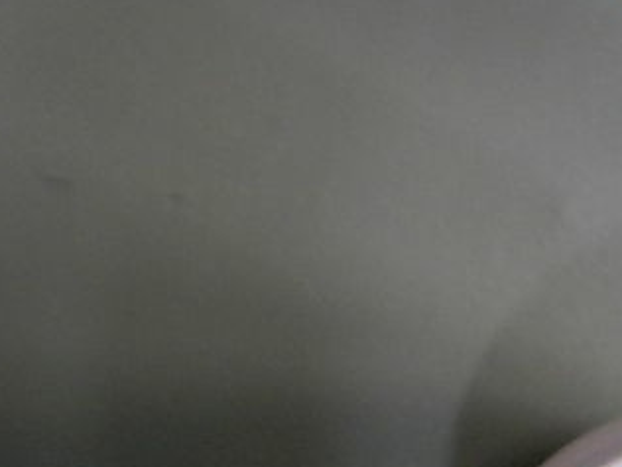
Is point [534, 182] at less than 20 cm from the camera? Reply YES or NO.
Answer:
NO.
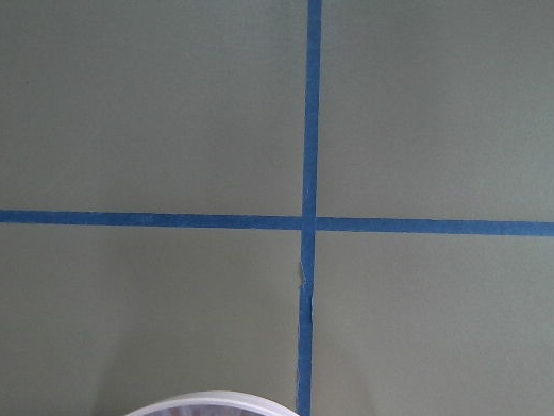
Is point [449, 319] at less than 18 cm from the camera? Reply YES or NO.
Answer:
NO.
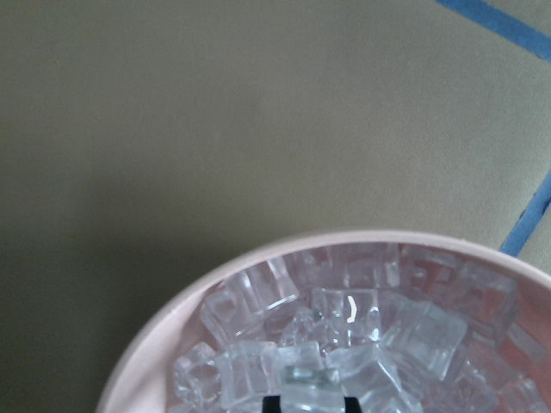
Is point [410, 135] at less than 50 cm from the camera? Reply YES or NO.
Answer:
YES.
